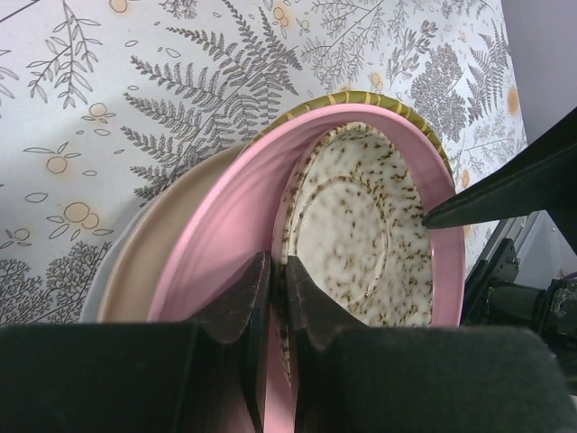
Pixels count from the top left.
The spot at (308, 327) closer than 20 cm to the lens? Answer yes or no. yes
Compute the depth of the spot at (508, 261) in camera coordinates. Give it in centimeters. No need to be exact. 51
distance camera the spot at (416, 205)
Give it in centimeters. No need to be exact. 19
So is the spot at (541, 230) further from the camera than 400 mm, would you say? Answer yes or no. yes
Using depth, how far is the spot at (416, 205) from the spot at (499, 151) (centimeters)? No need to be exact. 37
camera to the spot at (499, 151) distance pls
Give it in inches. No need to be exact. 19
